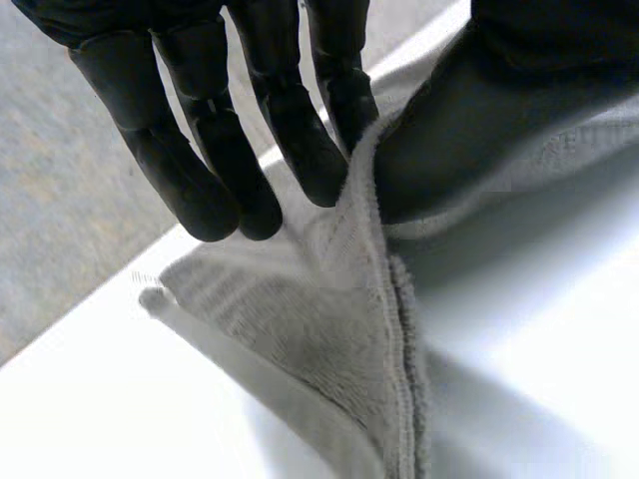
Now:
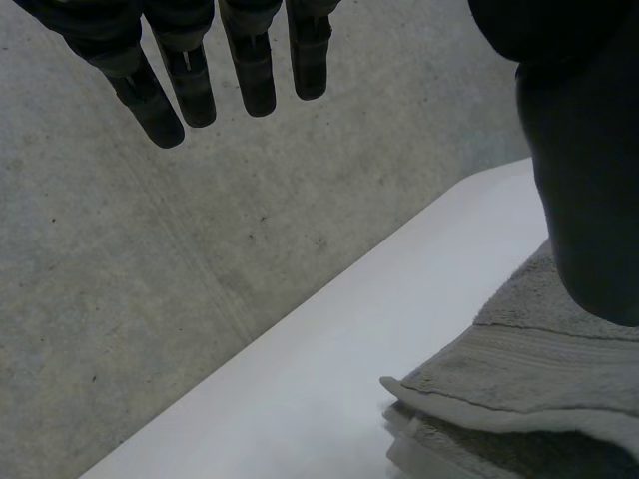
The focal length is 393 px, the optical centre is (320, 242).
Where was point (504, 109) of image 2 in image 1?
out of view
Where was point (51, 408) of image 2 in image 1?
[96, 197]
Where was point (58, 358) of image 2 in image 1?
[92, 150]
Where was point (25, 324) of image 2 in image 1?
[52, 113]
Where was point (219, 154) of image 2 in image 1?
out of view
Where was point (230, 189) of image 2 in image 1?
out of view
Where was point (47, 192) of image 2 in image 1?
out of view
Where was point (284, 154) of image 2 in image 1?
out of view
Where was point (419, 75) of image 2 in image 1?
out of view
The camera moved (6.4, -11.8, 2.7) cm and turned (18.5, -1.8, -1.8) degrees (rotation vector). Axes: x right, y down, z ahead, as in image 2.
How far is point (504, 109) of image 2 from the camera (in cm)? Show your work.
Same point in image 1: out of view, so can't triangulate
Estimated depth ~ 106.9 cm
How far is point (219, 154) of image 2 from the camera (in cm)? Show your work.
Same point in image 1: out of view, so can't triangulate
Estimated depth ~ 66.7 cm
